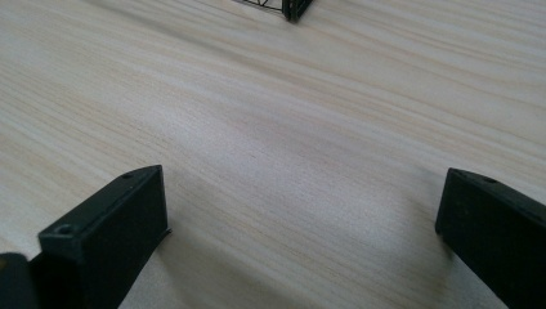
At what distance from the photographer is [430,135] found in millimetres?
111

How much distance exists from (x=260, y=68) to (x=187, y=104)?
0.037 m

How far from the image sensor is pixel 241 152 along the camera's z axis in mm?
109

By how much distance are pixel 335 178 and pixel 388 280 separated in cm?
3.7

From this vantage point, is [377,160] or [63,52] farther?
[63,52]

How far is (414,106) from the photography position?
4.63 inches

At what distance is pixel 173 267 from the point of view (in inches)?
3.53

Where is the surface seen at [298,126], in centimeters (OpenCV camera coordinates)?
(1.0, -1.1, 11.4)

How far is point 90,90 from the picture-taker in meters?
0.123

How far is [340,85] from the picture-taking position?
123mm

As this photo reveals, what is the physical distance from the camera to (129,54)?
5.22 inches

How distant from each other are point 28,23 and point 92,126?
80 millimetres

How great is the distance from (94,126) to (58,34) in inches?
2.54

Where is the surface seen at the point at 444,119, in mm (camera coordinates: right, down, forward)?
(71, -14, 115)

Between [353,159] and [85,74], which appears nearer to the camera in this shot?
[353,159]

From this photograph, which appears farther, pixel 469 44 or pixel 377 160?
pixel 469 44

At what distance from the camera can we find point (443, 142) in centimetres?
11.0
